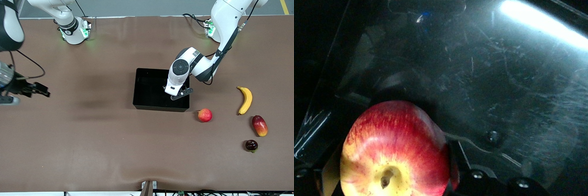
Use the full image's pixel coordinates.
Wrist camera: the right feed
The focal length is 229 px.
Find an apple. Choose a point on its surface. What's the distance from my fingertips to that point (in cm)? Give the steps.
Where the fingertips would meet: at (395, 157), depth ≈ 16.4 cm
Apple: at (394, 162), depth ≈ 12.8 cm
Ahead = object depth − fingertip depth = 12.8 − 16.4 = -3.6 cm
Right of the fingertips ≈ 0.1 cm
Down from the fingertips ≈ -1.1 cm
Total distance = √(ahead² + right² + down²) = √((-3.6)² + 0.1² + (-1.1)²) = 3.8 cm
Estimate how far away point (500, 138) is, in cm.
18.6
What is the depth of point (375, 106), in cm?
15.7
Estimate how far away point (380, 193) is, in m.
0.131
